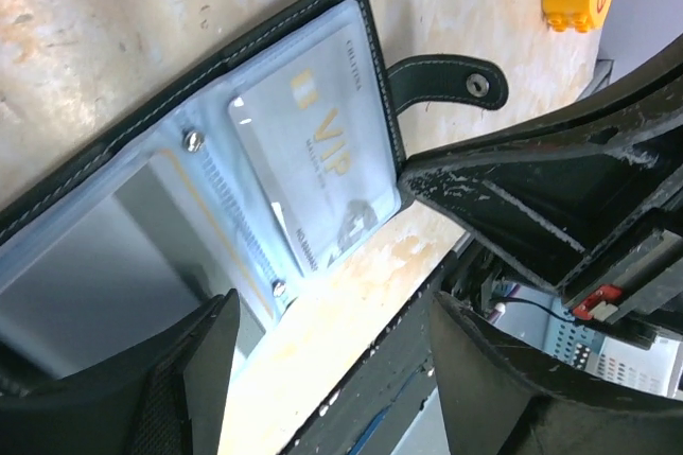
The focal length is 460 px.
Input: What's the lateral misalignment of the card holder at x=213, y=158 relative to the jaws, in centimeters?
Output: 3.5 centimeters to the left
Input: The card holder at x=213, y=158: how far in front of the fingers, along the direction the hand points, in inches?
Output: 1.0 inches
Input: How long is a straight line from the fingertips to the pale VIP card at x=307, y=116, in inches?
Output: 2.5 inches
